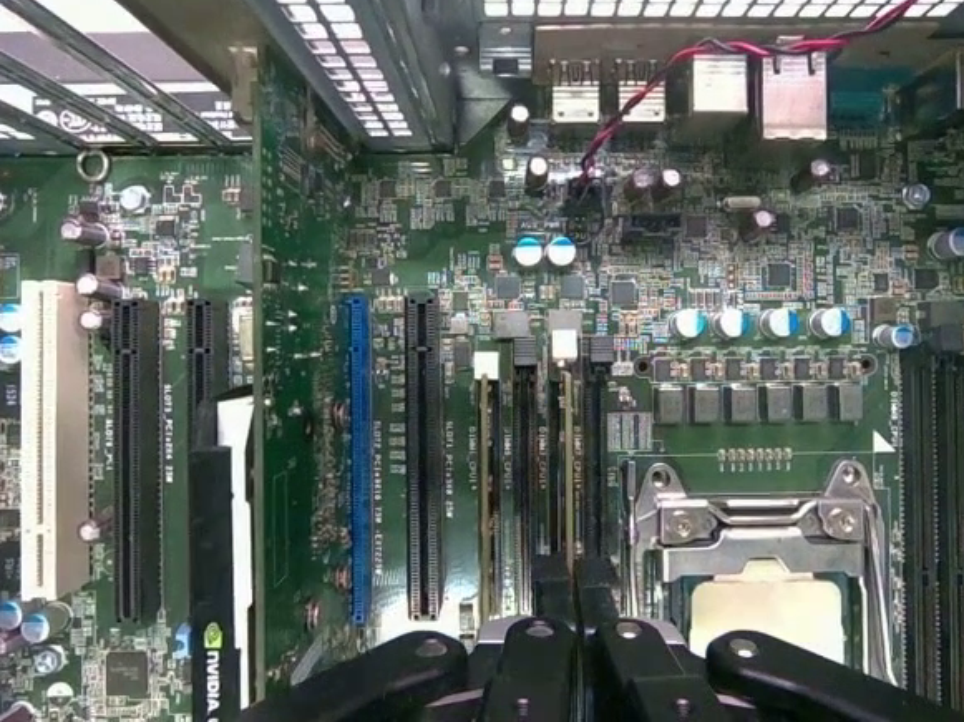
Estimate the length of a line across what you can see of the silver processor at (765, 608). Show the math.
Real size ≈ 4.3 cm
Edge pixels: (691, 604), (841, 613)
Apparent size = √((841 − 691)² + (613 − 604)²) = 150 px
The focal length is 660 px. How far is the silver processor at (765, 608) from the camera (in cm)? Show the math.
Distance = focal length × real size / apparent size = 660 × 4.3 / 150 = 18.9 cm
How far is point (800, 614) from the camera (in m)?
0.18
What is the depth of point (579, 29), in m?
0.16
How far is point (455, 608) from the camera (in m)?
0.19
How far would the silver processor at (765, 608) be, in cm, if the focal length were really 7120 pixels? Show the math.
Distance = focal length × real size / apparent size = 7120 × 4.3 / 150 = 204.1 cm
